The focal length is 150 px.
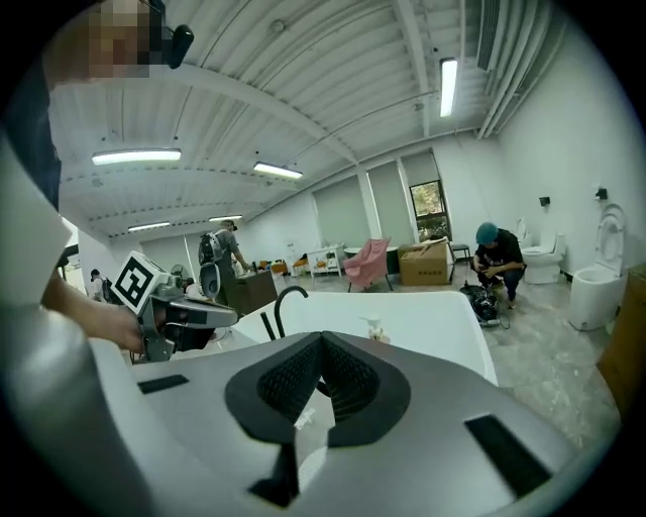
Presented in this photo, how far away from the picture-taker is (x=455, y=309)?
24.30 inches

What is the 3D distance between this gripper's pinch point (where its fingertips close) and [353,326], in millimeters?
801

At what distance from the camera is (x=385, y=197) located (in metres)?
3.50

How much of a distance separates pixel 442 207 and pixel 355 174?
2294 millimetres

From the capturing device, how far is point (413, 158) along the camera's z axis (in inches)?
113.32

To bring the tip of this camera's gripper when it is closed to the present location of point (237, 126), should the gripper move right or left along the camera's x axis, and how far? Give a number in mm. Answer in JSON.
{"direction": "left", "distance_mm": 1188}

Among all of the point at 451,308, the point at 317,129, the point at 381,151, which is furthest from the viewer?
the point at 381,151

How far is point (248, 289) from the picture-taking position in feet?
6.91

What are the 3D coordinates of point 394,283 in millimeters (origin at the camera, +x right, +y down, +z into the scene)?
(1344, 477, 2625)

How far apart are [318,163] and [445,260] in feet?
11.14

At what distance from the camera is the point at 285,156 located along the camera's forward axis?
2792mm

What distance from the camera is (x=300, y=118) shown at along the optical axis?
1737 mm

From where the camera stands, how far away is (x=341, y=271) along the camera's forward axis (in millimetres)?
4064

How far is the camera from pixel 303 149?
2.71 m

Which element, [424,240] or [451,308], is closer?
[451,308]

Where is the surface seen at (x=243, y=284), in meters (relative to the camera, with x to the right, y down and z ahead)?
(-1.173, 0.408, 2.149)

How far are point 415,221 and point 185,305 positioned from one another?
155.12 inches

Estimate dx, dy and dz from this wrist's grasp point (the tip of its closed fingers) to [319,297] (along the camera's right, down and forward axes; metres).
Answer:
(-0.008, 0.304, 1.223)

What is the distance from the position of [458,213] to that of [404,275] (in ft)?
6.54

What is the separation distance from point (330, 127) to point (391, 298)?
9.286ft

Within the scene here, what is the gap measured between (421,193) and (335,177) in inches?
89.88

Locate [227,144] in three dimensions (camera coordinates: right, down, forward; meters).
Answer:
(-1.522, -1.834, 1.913)

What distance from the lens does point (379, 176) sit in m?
3.45

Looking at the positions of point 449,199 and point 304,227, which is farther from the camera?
point 304,227

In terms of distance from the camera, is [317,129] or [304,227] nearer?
[317,129]

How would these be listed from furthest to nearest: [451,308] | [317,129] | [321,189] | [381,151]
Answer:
[321,189], [381,151], [317,129], [451,308]

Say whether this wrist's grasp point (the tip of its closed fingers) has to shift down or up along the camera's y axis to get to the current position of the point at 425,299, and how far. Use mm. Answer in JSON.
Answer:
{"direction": "down", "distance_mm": 210}
